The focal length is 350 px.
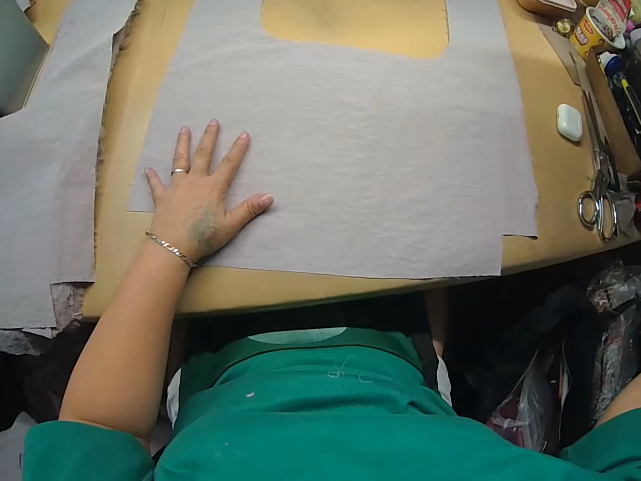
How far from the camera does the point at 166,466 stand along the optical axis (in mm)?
155

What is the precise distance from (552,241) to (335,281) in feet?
0.879

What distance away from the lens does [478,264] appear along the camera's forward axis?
1.138ft

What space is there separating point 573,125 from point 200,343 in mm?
585

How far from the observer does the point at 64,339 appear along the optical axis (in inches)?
14.96

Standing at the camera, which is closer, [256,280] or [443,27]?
[256,280]

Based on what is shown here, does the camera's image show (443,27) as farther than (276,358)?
Yes

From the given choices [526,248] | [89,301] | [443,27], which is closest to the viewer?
[89,301]

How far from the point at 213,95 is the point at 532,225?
0.406m

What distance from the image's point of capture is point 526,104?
38.7 centimetres

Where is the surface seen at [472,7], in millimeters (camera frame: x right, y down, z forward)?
(236, -372, 417)

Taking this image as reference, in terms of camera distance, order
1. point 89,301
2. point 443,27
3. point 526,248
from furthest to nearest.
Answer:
point 443,27
point 526,248
point 89,301

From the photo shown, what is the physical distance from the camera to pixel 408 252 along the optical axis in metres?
0.342

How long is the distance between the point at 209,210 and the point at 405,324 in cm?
27.5

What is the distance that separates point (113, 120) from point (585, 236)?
622 mm

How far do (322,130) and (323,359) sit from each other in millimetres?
237

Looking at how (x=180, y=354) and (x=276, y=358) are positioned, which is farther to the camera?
(x=180, y=354)

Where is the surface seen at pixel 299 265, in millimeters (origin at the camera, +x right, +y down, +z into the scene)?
(-21, 24, 336)

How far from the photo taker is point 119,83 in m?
0.355

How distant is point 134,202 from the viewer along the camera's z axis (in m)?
0.334

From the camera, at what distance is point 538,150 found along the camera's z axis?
0.372 m

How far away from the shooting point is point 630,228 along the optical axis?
358 millimetres

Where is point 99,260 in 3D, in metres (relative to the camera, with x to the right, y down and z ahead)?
(-0.246, 0.026, 0.324)
